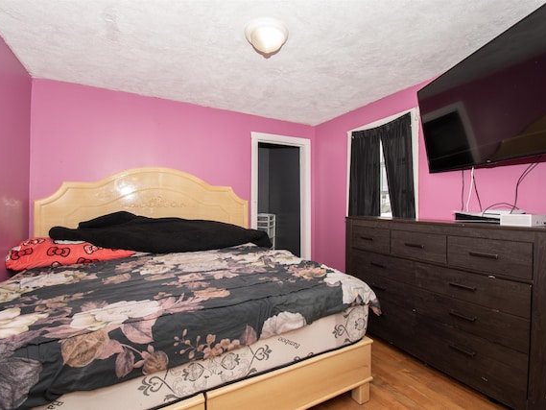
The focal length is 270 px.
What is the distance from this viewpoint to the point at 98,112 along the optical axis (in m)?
2.84

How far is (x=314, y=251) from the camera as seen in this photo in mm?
3990

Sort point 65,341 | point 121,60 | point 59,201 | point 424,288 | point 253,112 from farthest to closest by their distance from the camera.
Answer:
point 253,112 → point 59,201 → point 121,60 → point 424,288 → point 65,341

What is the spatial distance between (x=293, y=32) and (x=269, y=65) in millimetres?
503

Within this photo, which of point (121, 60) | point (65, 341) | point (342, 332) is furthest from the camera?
point (121, 60)

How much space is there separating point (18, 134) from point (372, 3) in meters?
2.88

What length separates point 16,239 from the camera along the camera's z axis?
92.9 inches

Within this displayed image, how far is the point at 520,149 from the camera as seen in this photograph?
60.5 inches

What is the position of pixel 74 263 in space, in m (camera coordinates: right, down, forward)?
(-1.50, 0.44, 2.10)

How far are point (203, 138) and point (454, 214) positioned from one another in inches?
108

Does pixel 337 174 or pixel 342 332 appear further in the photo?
pixel 337 174

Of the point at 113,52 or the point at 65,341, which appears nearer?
the point at 65,341

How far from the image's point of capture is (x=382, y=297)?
7.40ft

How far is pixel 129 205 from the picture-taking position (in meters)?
2.95

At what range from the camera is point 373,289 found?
7.72 ft

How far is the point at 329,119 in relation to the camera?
3723 millimetres

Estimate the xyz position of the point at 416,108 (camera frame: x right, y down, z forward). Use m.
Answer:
(1.37, -0.92, 2.53)

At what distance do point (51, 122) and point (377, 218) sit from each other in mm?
3208

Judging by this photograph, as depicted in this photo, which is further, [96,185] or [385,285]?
[96,185]

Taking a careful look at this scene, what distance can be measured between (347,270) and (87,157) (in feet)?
9.34

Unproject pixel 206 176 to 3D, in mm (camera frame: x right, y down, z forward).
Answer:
(-802, -352, 3338)

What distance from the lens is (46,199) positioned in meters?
2.65

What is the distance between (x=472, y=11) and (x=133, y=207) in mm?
3256
